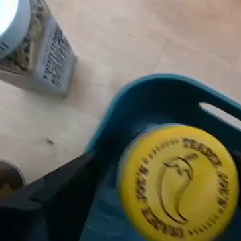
Calculate the distance from the yellow-lidded jar at (x=177, y=180) to pixel (x=81, y=224). Measure in meters. Answer: 0.041
Now find how far pixel (x=4, y=90) is from pixel (x=213, y=174). Measure in meters. Answer: 0.186
Does the yellow-lidded jar at (x=177, y=180) lie beyond 0.05 metres of the camera? Answer: yes
Give me the range from the camera to pixel (x=213, y=174). Measure in meters. Answer: 0.082
What distance is pixel (x=239, y=51) from the camera at? Measure in meters. Answer: 0.201
Depth estimate for pixel (x=81, y=224), please. Measure in meters. Answer: 0.086
Which is the more faraway one, pixel (x=175, y=116) or pixel (x=147, y=178)? Answer: pixel (x=175, y=116)
